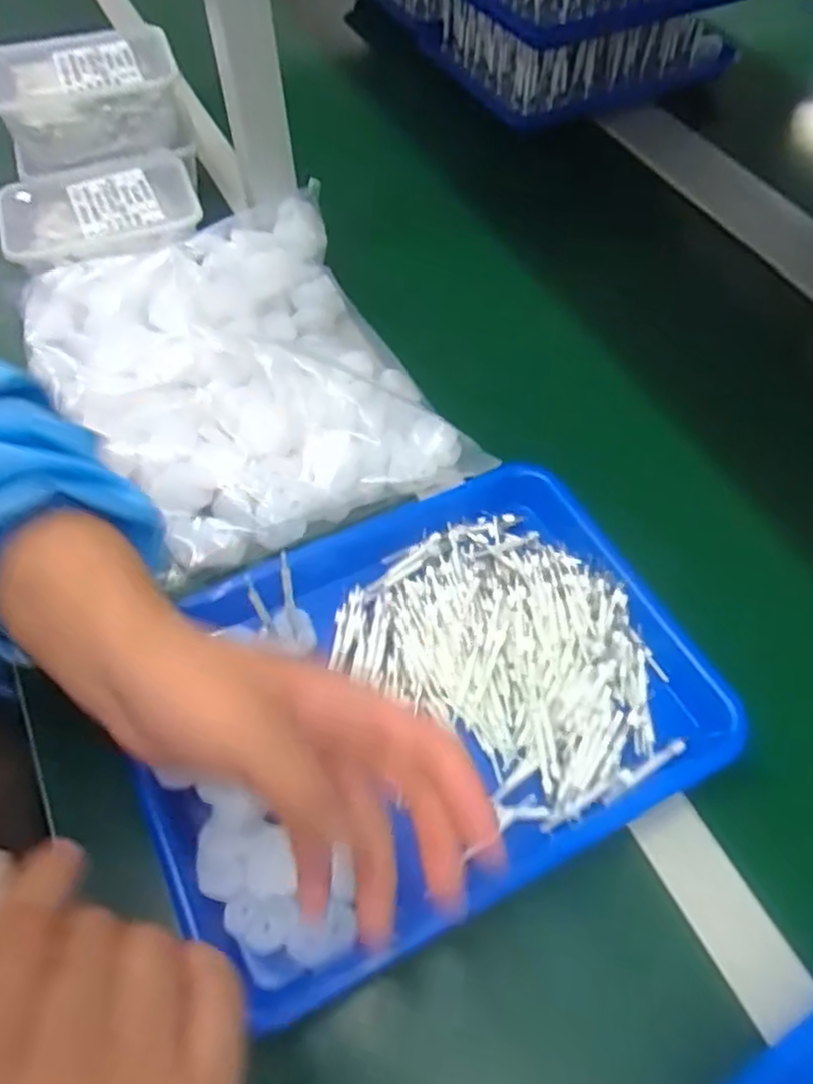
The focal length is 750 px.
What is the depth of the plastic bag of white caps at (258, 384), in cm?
56.7
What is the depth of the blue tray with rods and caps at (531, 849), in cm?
45.8
